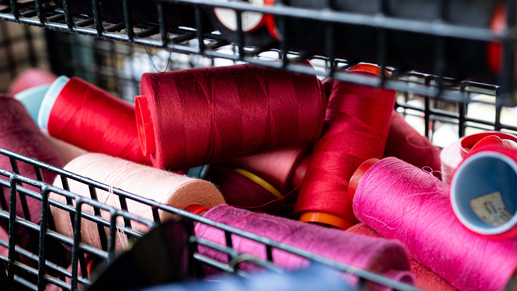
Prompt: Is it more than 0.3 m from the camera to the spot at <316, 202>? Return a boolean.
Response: True

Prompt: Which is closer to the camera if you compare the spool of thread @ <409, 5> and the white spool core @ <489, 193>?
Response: The spool of thread

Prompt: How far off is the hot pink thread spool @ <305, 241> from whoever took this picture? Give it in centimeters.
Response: Around 44.8 cm

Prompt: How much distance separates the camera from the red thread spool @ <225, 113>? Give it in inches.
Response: Around 21.8 in

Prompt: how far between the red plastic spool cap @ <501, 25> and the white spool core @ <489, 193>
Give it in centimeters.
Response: Around 15.5 cm

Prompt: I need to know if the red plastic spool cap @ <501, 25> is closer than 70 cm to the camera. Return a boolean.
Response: True

